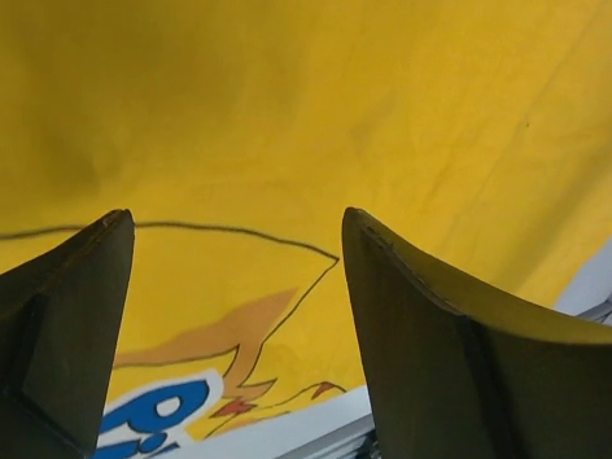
How far must you still advance to be level with the yellow cloth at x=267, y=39?

That'd be 0.044 m.

Gripper aimed at the yellow cloth, within 0.02 m?

nope

